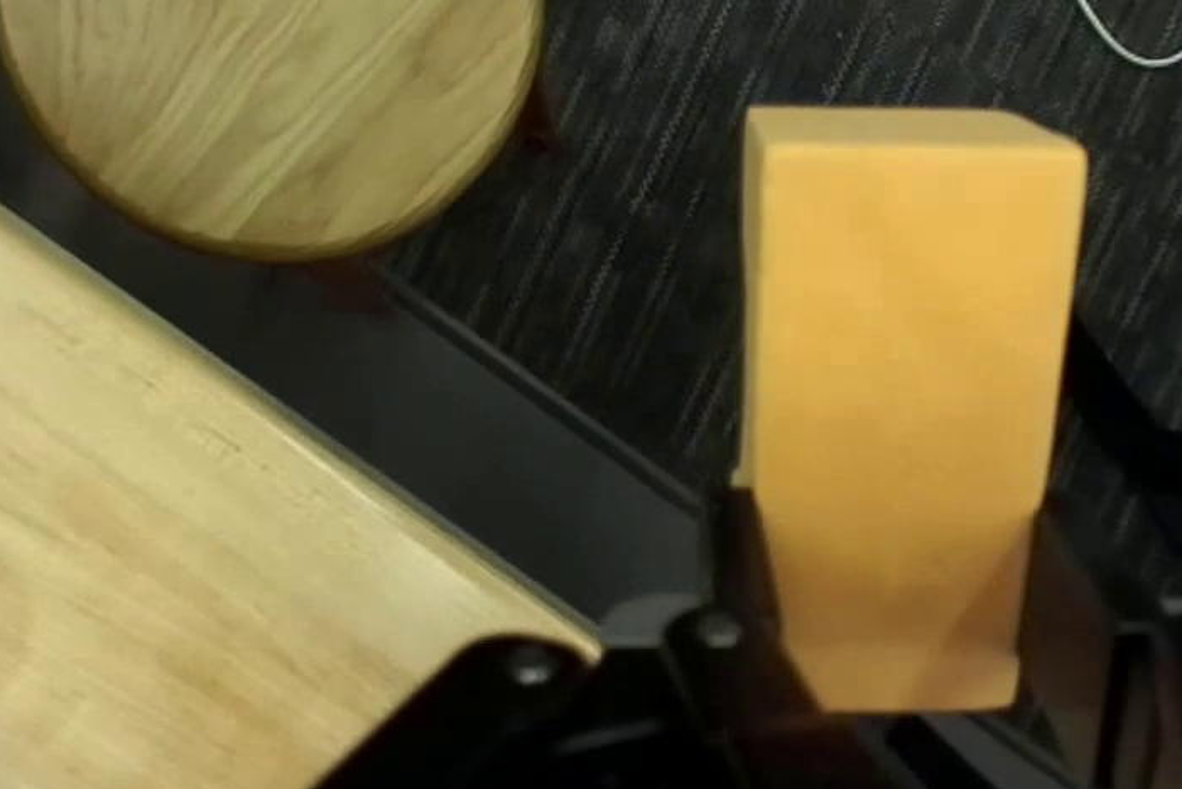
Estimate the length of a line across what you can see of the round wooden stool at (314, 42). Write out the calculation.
Actual size: about 34.5 cm
Endpoints: (0, 42), (537, 42)
Apparent size = 537 - 0 = 537 px
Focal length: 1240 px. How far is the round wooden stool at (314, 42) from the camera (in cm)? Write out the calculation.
Distance from the camera = focal length * actual size / apparent size = 1240 * 34.5 / 537 = 79.7 cm
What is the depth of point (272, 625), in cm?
49.8
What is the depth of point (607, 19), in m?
1.460
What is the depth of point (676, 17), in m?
1.467
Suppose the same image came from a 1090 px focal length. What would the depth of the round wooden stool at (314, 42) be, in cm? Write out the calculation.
Distance from the camera = focal length * actual size / apparent size = 1090 * 34.5 / 537 = 70.0 cm
